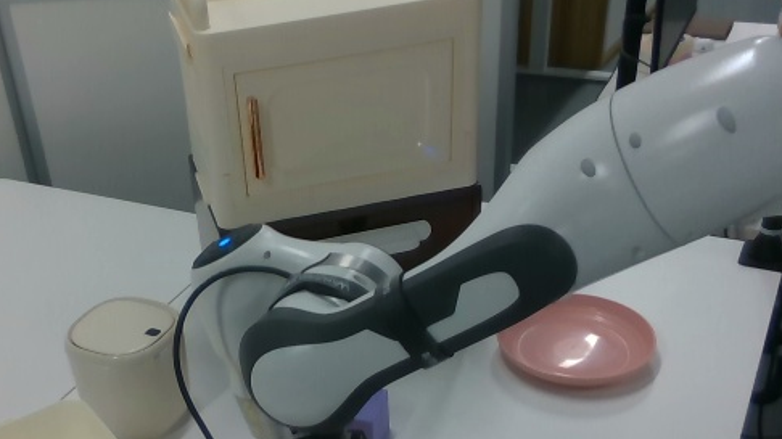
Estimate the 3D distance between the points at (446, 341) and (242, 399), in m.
0.243
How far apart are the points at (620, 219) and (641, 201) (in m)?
0.016
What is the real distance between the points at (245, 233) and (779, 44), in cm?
39.8
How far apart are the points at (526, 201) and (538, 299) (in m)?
0.063
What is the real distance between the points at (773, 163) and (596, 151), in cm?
9.9
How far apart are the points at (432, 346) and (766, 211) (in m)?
0.223
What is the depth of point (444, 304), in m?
0.639
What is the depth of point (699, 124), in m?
0.573
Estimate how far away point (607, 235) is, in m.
0.615
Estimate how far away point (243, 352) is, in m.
0.720
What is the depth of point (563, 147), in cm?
62.7
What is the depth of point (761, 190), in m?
0.581
